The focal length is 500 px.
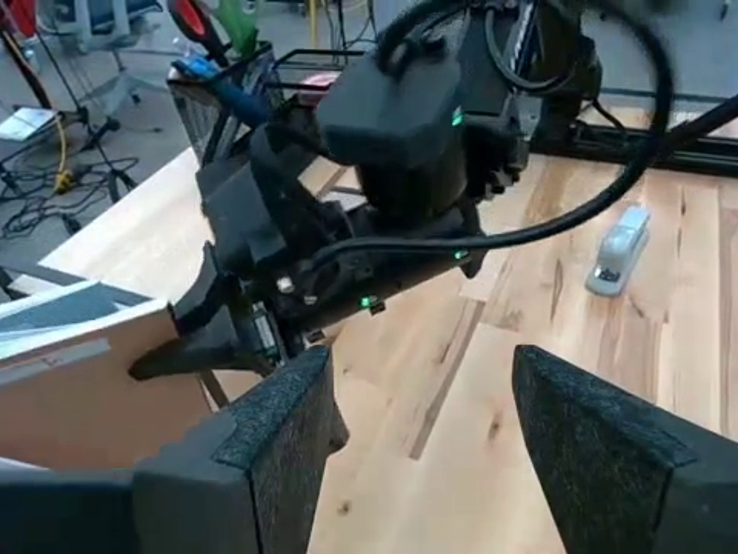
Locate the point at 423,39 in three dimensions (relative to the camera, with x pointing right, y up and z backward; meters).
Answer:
(0.024, 0.104, -0.218)

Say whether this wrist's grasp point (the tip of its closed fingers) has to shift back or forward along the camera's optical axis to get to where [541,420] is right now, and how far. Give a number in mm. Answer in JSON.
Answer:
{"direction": "back", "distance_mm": 19}

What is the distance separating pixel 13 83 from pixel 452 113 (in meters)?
3.643

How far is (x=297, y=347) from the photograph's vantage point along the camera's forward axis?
0.268 m

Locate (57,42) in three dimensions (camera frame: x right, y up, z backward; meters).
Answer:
(-1.888, 1.423, -3.057)

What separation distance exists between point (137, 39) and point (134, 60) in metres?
0.583

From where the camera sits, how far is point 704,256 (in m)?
0.546

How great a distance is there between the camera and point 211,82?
45.2 centimetres

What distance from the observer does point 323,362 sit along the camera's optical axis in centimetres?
9.6

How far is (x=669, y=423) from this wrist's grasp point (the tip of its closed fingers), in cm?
5.0

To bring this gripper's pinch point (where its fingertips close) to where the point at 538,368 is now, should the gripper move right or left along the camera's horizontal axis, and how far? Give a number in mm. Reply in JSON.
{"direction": "right", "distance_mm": 19}

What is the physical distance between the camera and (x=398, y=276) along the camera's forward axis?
0.273m

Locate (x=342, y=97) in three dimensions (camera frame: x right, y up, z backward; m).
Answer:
(-0.011, 0.076, -0.213)

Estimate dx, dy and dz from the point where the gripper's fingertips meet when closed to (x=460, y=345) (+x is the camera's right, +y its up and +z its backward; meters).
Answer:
(0.080, -0.049, -0.392)

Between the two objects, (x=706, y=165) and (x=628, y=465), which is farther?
(x=706, y=165)

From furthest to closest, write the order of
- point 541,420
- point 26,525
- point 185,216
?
point 185,216 → point 541,420 → point 26,525

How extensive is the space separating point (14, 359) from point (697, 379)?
1.665 ft

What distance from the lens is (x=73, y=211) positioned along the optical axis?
2.251 meters

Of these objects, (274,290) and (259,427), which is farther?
(274,290)

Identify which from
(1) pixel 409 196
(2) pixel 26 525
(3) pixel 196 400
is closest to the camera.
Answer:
(2) pixel 26 525

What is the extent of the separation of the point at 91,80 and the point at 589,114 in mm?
3275

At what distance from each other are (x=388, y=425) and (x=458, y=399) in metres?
0.070

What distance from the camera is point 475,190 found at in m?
0.284

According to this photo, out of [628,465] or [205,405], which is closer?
[628,465]

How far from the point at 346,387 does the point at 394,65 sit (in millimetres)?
335

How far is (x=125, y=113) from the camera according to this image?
3.031 m

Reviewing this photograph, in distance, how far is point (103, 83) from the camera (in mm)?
3112
